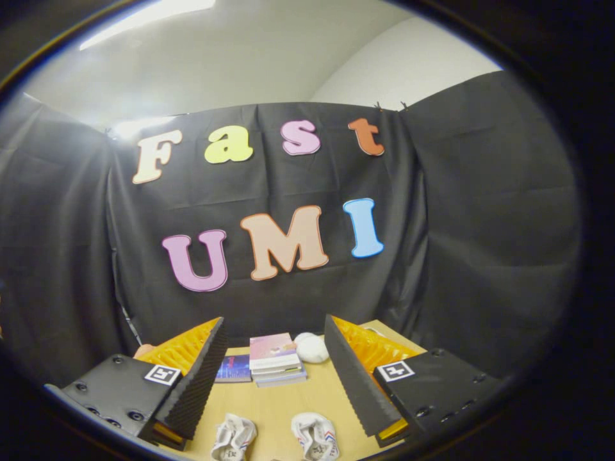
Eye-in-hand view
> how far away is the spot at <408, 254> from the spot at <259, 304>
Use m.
0.84 metres
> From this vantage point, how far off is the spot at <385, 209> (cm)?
108 centimetres
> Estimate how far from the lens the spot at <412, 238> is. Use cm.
108 centimetres
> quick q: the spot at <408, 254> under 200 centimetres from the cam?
yes
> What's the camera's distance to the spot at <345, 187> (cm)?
104 centimetres
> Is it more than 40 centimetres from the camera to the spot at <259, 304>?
yes
